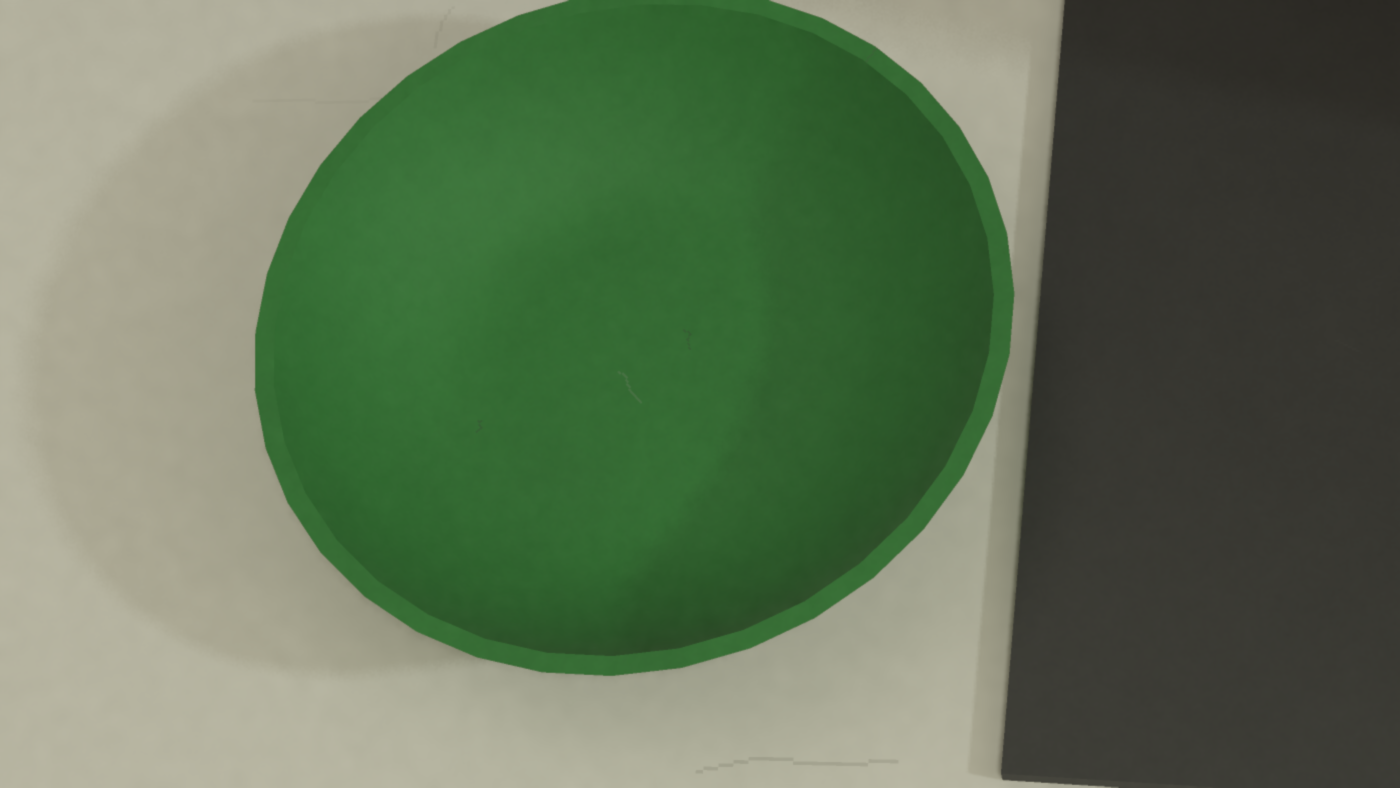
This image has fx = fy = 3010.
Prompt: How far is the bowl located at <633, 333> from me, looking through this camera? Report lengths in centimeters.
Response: About 47.0 centimetres

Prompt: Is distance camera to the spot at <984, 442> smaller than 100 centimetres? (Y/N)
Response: Y

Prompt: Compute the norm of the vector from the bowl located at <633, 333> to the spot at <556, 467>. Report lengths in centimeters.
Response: About 2.5 centimetres

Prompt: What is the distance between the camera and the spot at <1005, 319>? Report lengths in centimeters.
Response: About 43.7 centimetres

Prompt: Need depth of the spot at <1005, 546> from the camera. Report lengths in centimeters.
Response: About 44.9 centimetres

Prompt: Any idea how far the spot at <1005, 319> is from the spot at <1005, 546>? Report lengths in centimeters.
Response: About 3.5 centimetres

